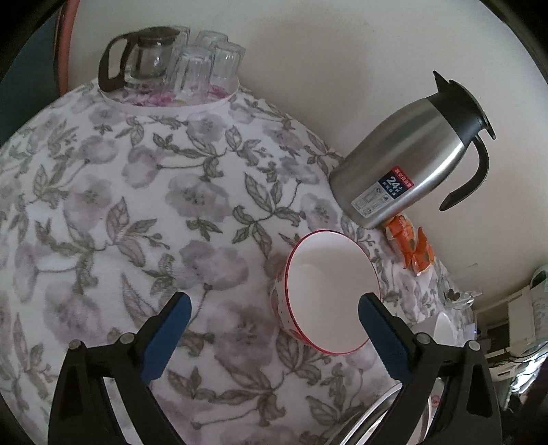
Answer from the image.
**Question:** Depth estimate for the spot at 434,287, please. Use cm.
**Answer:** 37.2cm

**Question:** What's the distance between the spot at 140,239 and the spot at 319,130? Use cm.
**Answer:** 38.5cm

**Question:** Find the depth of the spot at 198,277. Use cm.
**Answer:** 18.3cm

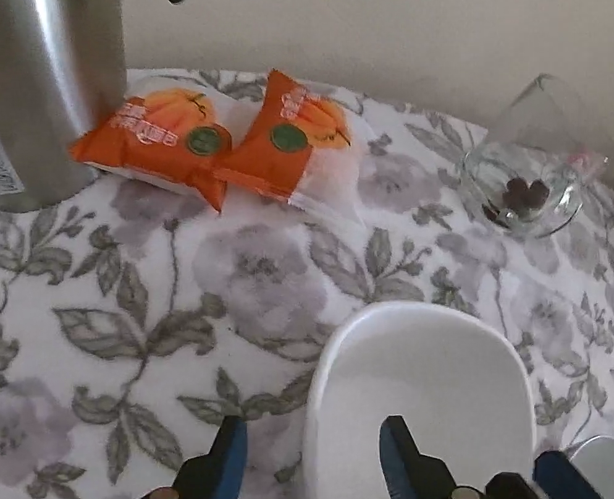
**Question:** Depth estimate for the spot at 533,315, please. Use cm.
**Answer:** 24.7cm

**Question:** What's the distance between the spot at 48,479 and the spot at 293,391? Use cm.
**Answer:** 14.0cm

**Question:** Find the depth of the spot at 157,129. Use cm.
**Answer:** 19.6cm

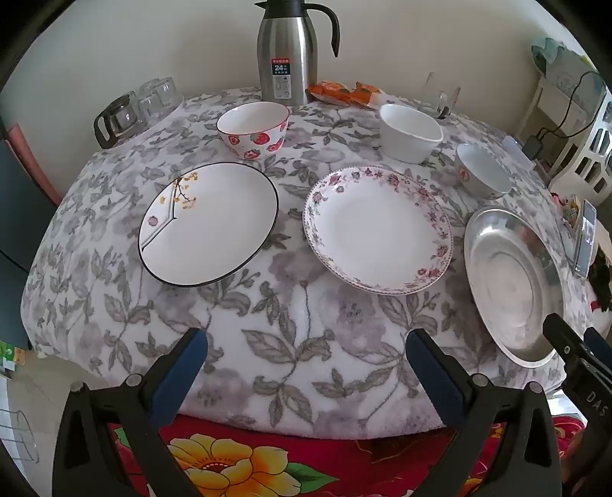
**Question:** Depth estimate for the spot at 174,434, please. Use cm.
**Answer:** 15.7cm

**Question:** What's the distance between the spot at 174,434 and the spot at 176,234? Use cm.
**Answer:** 23.8cm

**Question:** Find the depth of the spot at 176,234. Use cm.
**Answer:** 27.3cm

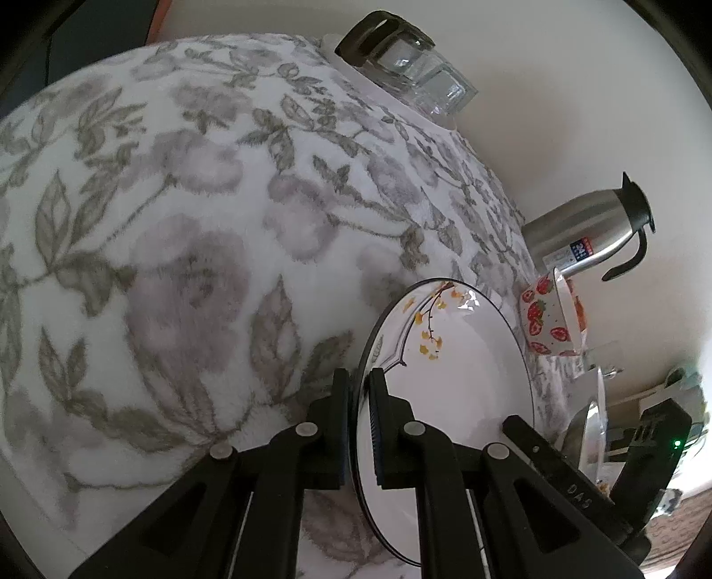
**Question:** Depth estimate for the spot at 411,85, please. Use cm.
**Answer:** 29.5cm

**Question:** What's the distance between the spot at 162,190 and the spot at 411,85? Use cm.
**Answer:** 36.9cm

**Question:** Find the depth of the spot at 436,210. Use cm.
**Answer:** 24.5cm

